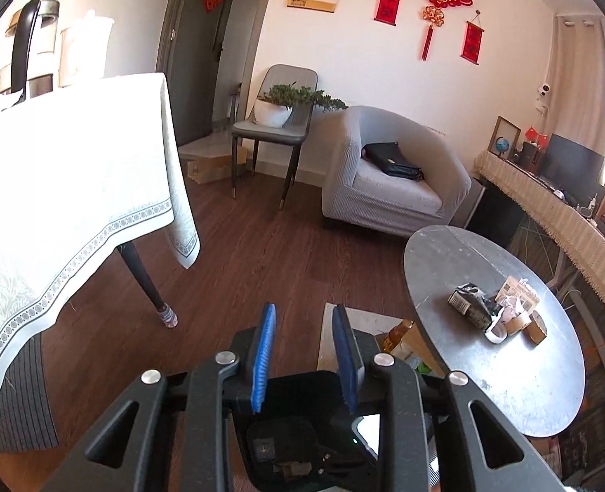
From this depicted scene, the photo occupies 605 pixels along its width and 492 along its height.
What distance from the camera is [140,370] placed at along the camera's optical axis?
0.571 meters

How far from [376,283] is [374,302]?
0.386ft

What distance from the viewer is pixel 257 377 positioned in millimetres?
73

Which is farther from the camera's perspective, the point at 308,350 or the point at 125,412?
the point at 308,350

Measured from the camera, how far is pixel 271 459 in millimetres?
449

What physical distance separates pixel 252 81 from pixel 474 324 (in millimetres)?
1811

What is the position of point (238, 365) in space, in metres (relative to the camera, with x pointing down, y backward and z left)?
(0.040, -0.075, 0.021)

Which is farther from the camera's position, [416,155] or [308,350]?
[416,155]

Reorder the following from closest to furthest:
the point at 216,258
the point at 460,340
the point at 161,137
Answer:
the point at 460,340 < the point at 161,137 < the point at 216,258

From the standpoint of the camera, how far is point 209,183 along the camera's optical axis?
1.579m

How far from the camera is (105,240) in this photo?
328mm

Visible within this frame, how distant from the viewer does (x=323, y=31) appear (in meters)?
1.194

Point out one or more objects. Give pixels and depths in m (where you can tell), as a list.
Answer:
- bin (301,386): 0.448 m
- plant (281,109): 1.243 m
- grey armchair (392,179): 1.174 m
- white cloth (58,188)
- round grey table (512,377)

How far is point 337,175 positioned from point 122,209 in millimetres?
944

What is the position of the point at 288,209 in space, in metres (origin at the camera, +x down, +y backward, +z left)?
(-0.214, -1.479, 0.080)

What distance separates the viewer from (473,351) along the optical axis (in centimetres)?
23.4

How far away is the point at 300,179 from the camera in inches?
71.34

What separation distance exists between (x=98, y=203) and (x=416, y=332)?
0.582 metres
